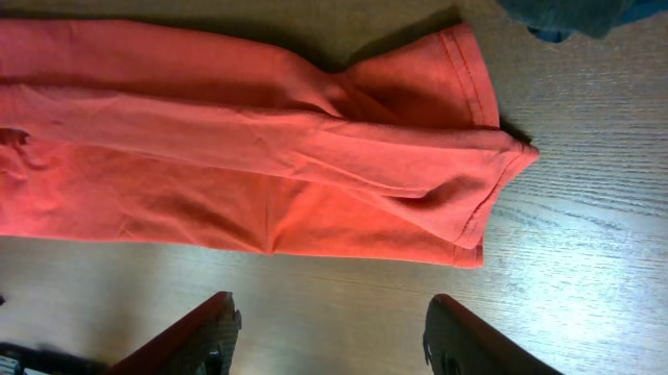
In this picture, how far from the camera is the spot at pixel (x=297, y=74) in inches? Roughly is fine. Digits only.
8

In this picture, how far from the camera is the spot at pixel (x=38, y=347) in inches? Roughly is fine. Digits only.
23

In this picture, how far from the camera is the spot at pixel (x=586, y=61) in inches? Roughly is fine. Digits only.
7

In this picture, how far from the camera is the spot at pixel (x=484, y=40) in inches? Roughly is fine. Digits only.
8

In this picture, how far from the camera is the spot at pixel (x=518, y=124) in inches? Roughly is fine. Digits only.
8

